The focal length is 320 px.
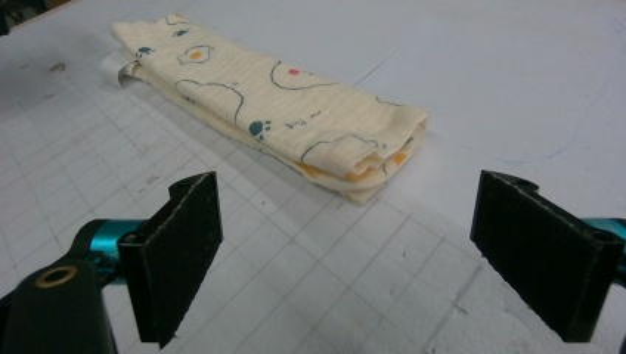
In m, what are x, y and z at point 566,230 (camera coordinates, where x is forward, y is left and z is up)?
(0.067, -0.053, -0.011)

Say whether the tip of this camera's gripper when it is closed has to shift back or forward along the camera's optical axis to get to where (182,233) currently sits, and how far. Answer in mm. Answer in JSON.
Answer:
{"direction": "back", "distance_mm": 33}

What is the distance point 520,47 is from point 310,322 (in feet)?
0.787

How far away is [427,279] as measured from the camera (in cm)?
14.4

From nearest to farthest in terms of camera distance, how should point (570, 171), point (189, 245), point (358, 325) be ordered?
point (189, 245), point (358, 325), point (570, 171)

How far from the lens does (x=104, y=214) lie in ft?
0.653

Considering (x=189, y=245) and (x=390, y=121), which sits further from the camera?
(x=390, y=121)

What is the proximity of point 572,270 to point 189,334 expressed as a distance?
0.479ft

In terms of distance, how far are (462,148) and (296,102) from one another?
4.13 inches

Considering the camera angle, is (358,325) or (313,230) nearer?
(358,325)

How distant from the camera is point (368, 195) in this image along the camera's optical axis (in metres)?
0.172

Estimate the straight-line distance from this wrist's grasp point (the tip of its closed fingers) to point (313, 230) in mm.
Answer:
61

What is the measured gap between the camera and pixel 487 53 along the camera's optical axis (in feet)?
0.775

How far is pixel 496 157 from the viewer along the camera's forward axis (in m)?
0.179

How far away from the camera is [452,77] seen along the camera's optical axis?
0.226 meters

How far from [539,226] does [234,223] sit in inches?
5.67

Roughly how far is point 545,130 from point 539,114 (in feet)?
0.045

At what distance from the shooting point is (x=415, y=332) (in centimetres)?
13.2

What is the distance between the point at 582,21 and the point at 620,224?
252 millimetres

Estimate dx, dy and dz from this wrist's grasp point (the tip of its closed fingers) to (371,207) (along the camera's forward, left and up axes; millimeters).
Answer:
(60, -23, -10)

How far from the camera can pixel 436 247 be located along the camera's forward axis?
0.501 feet

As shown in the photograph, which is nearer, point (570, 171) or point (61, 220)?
point (570, 171)

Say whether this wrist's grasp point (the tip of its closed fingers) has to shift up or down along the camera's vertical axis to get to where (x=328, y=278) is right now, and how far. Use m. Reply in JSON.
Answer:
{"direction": "down", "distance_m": 0.042}

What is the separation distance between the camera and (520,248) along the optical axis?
0.079 metres

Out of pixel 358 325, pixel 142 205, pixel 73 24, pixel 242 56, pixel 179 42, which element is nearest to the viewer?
pixel 358 325

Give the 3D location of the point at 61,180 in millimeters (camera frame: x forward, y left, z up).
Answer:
(226, 178, -3)

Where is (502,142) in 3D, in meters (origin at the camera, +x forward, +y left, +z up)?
(0.184, -0.110, 0.020)
